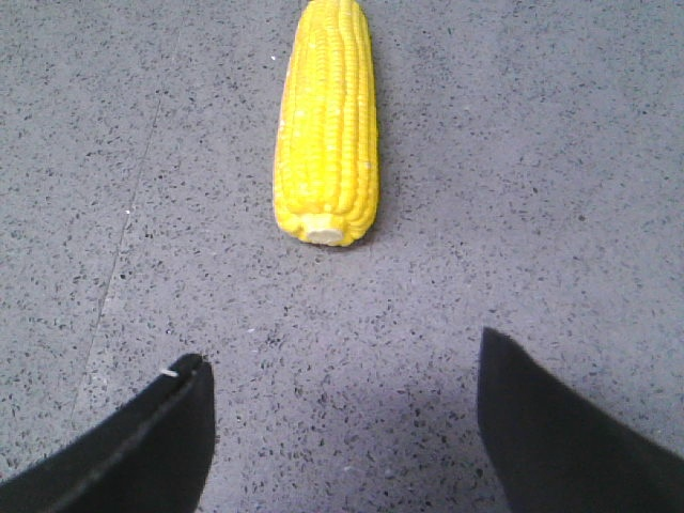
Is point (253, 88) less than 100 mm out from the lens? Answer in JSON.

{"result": false}

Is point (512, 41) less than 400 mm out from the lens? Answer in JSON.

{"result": true}

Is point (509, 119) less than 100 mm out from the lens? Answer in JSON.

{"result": false}

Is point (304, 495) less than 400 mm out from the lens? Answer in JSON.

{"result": true}

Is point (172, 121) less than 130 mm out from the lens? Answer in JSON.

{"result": false}

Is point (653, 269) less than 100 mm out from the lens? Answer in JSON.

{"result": false}

